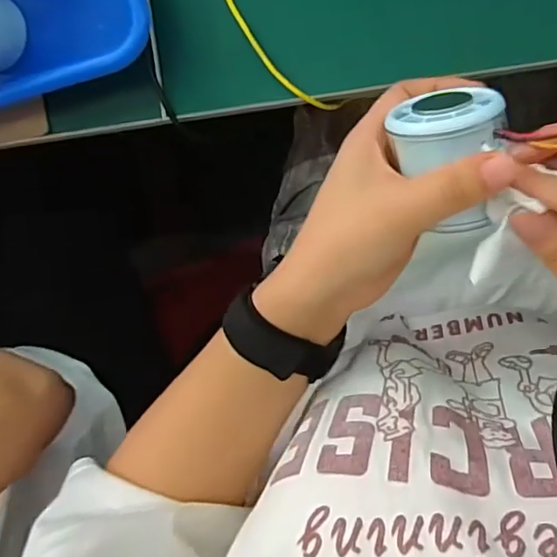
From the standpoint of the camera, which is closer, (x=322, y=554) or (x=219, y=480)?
(x=322, y=554)

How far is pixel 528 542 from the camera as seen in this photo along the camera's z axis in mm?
207

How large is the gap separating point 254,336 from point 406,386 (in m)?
0.083

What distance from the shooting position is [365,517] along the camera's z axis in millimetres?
230

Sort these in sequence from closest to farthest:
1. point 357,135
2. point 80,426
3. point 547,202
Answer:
point 547,202 → point 357,135 → point 80,426

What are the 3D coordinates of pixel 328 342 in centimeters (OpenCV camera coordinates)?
(2.9, 3.2, 29.7)

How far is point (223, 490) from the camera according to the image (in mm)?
346

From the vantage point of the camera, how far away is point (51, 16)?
0.350 meters

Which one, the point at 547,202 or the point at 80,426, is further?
the point at 80,426

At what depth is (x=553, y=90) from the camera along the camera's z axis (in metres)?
0.426

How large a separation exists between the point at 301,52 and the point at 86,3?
0.515 ft

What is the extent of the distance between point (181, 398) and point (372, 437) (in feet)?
0.429

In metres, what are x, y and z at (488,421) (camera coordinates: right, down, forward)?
(0.106, 0.070, 0.271)

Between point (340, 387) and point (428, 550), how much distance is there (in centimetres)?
10.0

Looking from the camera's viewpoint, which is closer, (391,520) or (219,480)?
(391,520)

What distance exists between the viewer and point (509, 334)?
322mm

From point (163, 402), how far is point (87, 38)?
0.252 meters

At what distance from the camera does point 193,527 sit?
0.305 meters

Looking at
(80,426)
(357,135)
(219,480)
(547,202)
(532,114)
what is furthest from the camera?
(80,426)

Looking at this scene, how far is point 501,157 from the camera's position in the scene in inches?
8.36

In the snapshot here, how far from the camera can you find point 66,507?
0.326 m

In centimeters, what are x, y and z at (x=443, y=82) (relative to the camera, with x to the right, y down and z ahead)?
(8.9, -10.5, 26.3)

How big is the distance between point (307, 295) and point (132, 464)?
15.2 centimetres
